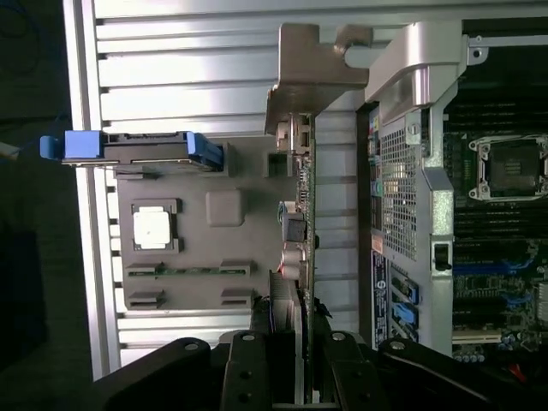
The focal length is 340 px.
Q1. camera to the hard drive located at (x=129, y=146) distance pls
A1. About 25.4 cm

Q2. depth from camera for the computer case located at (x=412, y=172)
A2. About 27.2 cm

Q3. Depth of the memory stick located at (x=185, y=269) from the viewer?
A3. About 40.5 cm

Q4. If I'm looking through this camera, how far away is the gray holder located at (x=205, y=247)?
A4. About 41.0 cm

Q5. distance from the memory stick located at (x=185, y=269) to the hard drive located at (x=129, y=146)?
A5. About 19.2 cm

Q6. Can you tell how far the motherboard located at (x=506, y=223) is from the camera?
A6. About 39.0 cm

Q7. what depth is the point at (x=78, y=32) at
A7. About 40.4 cm

